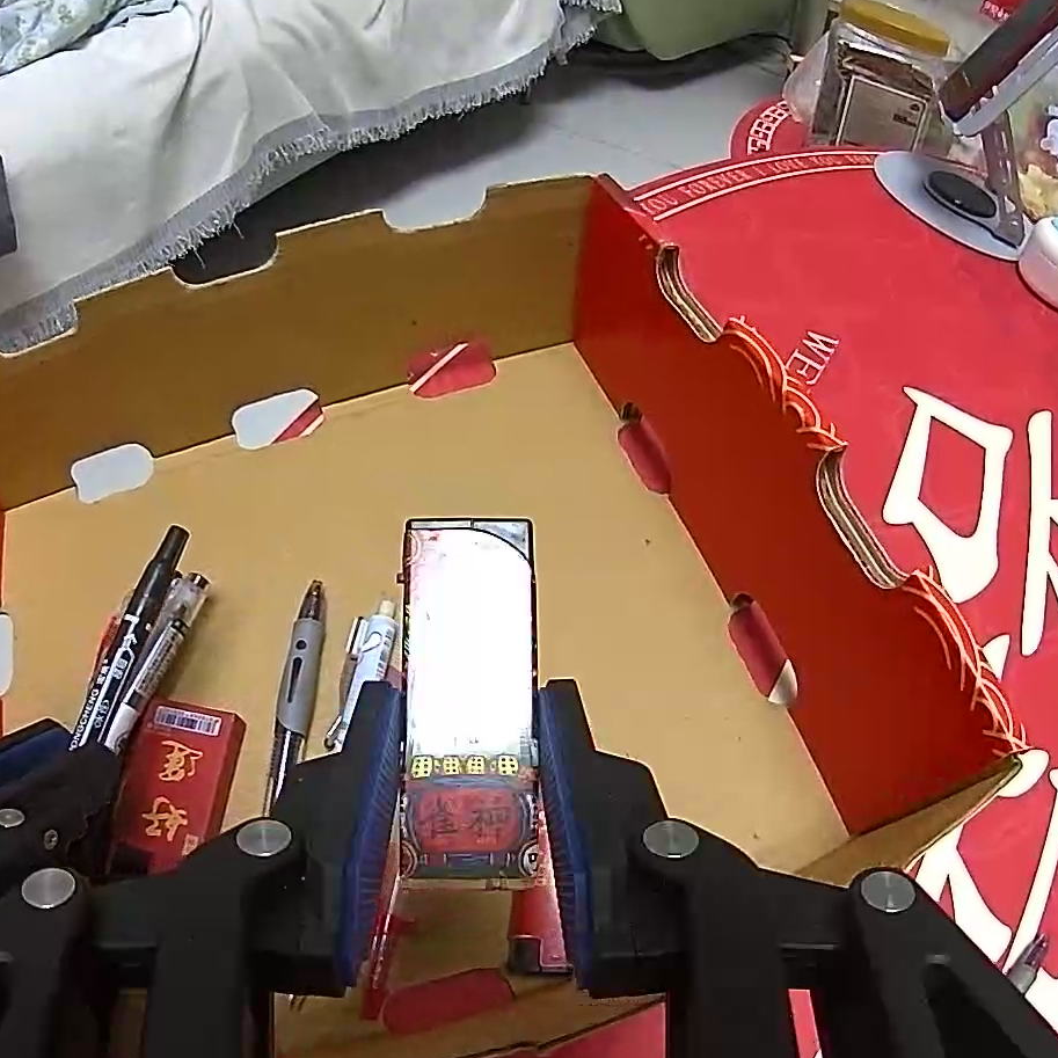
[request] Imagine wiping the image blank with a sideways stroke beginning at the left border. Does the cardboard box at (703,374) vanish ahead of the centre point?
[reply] no
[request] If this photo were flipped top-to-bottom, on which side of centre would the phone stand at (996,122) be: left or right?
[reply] right
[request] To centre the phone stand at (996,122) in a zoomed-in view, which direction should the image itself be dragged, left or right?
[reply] left
